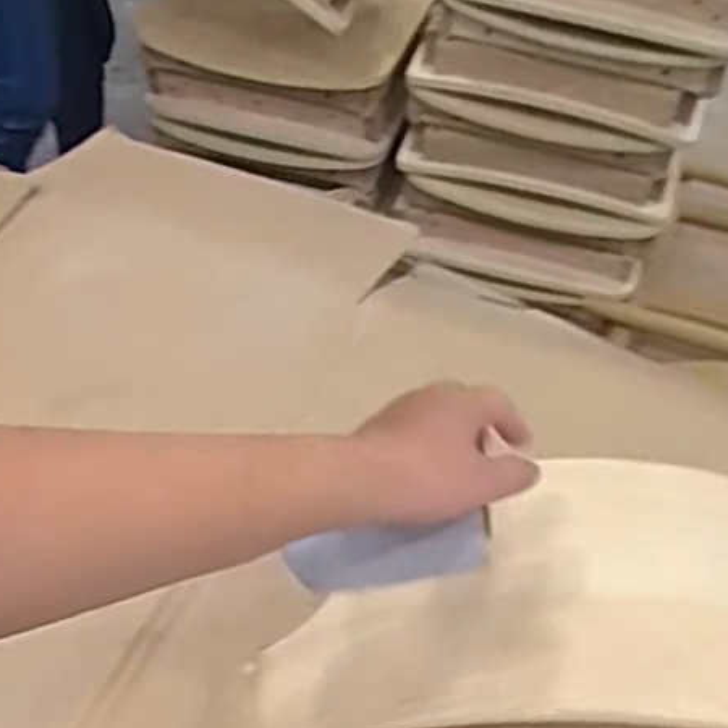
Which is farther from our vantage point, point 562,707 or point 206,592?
point 206,592

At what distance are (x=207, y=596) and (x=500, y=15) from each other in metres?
1.043

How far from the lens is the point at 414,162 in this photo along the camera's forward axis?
1.761 metres

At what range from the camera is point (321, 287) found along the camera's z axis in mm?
1041

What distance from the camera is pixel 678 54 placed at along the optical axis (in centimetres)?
145.9

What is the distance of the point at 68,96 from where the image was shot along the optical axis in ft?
5.702

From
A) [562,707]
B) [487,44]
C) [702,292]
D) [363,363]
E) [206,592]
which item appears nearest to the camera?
[562,707]

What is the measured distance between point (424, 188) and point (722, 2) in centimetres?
55.9

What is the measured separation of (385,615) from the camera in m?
0.673

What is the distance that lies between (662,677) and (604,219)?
118.9 cm

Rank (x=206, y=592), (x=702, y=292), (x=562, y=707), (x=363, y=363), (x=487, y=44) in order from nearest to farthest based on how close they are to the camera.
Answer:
(x=562, y=707) < (x=206, y=592) < (x=363, y=363) < (x=487, y=44) < (x=702, y=292)

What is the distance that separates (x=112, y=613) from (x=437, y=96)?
1112mm

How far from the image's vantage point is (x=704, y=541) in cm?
67.3

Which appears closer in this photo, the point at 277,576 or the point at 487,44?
the point at 277,576

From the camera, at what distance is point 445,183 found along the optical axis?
5.780 feet

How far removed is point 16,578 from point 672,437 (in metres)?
0.703

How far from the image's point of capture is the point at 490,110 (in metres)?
1.627

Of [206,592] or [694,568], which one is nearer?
[694,568]

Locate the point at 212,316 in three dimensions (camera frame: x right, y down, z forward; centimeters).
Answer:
(-14.8, -4.7, 105.5)

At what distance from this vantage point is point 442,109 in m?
1.668

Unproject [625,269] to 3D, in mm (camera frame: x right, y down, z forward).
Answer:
(421, -154, 1783)

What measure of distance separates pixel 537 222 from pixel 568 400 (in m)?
0.827

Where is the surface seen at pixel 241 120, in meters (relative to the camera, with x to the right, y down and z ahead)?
(-0.208, -0.413, 1.827)
